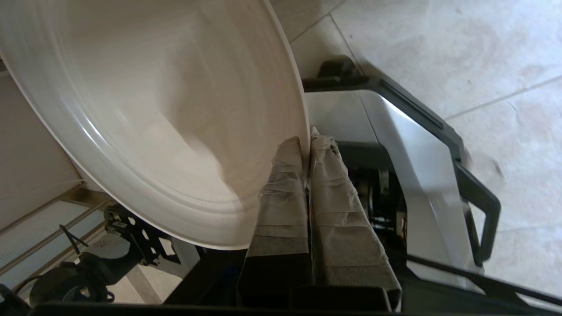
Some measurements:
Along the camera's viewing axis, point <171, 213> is eight inches out.
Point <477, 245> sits twenty inches from the camera.
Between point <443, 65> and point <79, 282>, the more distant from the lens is point <443, 65>.
